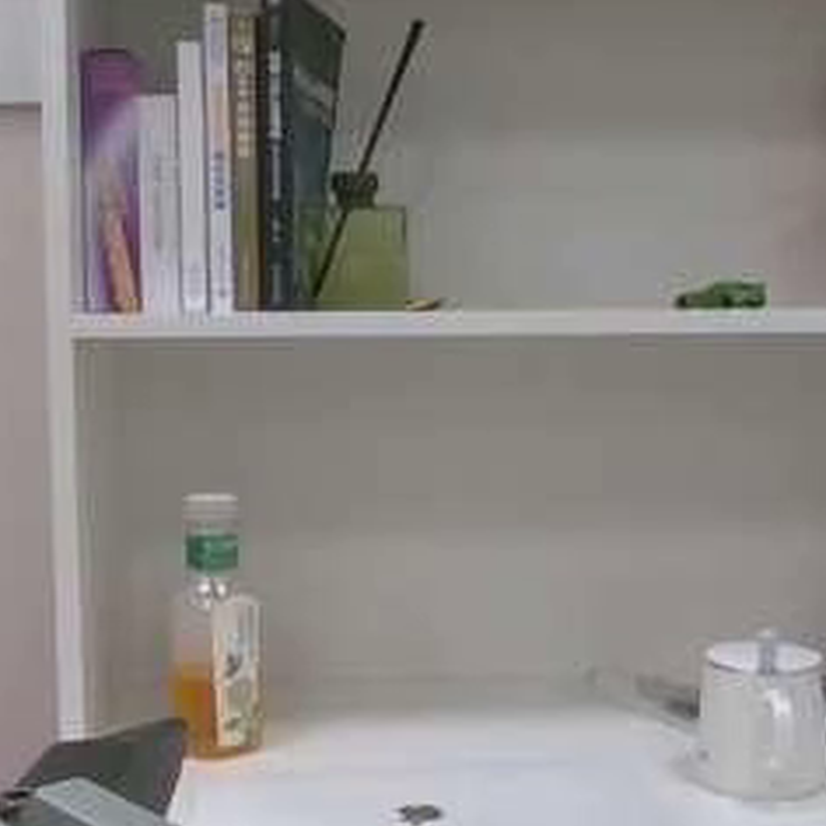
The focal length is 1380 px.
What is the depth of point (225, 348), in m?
1.28
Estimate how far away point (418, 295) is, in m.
1.29
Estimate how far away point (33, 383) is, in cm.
127.5
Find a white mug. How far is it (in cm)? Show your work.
Location: (764, 715)
Opposite edges: (764, 635), (764, 796)
Size in pixels = 796 - 635 = 161 px
True size ≈ 11.5 cm
Depth = focal length · true size / size in pixels = 1380 · 11.5 / 161 = 98.6 cm
